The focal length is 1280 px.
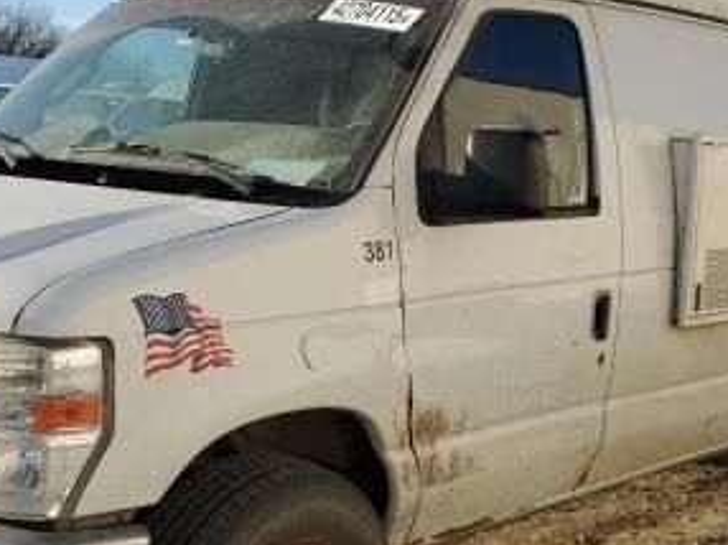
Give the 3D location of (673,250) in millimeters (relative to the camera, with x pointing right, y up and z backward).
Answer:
(1134, 78, -4742)

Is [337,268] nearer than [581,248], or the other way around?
[337,268]

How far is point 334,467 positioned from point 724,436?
2250 millimetres

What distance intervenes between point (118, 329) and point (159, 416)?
247 mm

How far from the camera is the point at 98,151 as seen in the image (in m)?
3.95

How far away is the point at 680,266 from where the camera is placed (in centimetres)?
474

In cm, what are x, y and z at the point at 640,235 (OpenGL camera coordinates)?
(97, 13, -456)

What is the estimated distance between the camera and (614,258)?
14.5ft

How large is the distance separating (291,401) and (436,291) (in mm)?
625

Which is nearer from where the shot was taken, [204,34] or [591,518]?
[204,34]

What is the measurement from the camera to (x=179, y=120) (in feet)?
13.2

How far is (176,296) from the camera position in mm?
3067

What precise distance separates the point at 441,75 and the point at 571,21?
77 centimetres

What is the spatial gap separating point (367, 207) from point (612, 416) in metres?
1.46

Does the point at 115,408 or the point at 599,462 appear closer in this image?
the point at 115,408

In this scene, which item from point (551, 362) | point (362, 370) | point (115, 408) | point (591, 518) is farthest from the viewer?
point (591, 518)

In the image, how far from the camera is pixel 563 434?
14.1 ft

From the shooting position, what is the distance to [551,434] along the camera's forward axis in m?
4.25

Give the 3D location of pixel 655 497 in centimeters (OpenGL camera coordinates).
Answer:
(147, -114, -648)

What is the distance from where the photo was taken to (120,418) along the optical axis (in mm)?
2951

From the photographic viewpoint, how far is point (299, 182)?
3.60 meters

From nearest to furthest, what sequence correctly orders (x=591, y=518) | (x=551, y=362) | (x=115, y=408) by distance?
(x=115, y=408)
(x=551, y=362)
(x=591, y=518)

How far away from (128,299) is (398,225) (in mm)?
950
